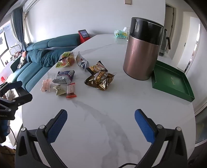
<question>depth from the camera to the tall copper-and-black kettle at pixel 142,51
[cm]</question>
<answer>23.3</answer>
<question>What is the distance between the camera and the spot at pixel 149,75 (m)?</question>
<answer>0.298</answer>
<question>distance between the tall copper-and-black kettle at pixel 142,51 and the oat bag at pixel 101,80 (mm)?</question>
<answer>173</answer>
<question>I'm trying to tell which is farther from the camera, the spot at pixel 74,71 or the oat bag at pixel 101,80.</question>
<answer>spot at pixel 74,71</answer>
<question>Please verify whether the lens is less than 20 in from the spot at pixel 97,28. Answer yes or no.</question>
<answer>no</answer>
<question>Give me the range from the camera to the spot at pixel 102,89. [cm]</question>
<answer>26.2</answer>
